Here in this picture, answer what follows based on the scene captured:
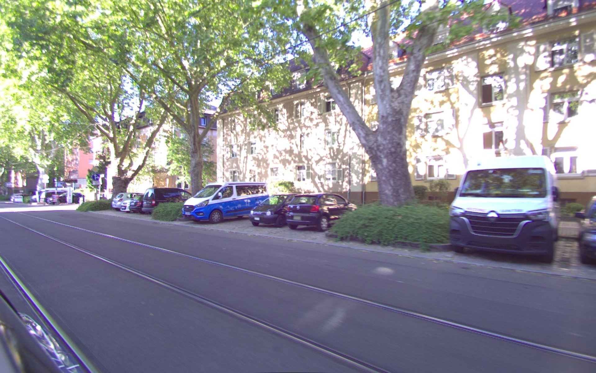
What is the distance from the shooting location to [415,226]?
27.6 ft

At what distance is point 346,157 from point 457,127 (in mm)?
8258

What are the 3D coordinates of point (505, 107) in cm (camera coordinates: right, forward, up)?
(1250, 1824, 445)

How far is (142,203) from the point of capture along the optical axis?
2031 centimetres

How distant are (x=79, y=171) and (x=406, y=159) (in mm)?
86227

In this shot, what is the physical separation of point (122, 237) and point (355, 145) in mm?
18291

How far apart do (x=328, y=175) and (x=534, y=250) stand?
20.8 metres

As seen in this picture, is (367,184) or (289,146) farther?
(289,146)

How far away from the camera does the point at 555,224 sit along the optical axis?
6154 millimetres

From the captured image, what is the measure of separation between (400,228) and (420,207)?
57.0 inches

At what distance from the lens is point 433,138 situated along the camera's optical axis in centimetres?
2099

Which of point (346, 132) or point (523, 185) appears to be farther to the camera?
point (346, 132)

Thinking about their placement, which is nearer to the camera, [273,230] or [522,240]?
[522,240]

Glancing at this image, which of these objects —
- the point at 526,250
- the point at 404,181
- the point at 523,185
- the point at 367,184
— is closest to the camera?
the point at 526,250

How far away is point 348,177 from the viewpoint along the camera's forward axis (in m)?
25.1

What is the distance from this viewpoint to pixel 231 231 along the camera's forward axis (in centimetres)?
1256

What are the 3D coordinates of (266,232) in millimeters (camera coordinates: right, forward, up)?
(-1055, 11983, -1775)

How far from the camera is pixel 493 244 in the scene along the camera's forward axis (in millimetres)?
6636

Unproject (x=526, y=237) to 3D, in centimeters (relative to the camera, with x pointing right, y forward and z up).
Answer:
(474, 630, -104)

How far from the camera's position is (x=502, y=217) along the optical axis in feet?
21.5

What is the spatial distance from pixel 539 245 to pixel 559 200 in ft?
4.52

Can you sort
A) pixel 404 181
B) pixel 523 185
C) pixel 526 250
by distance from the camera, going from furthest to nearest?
1. pixel 404 181
2. pixel 523 185
3. pixel 526 250

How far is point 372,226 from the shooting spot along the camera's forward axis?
9.16 meters
